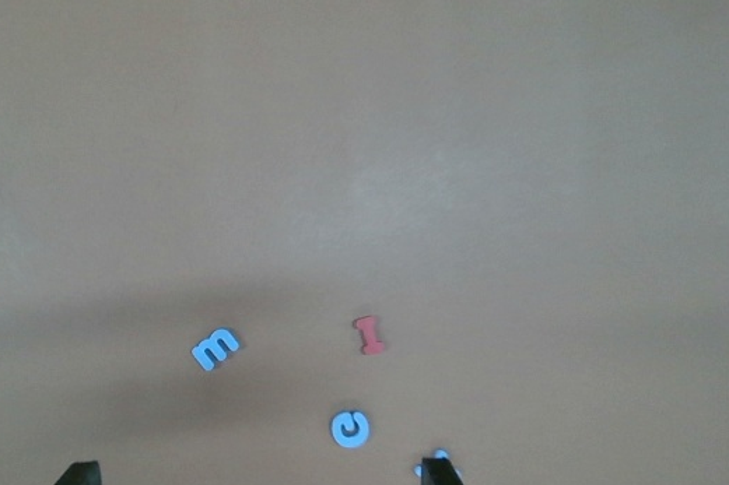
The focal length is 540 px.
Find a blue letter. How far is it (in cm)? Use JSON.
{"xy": [213, 345], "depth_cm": 47.6}
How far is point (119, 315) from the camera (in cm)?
48.9
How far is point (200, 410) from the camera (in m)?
0.490
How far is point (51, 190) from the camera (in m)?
0.486
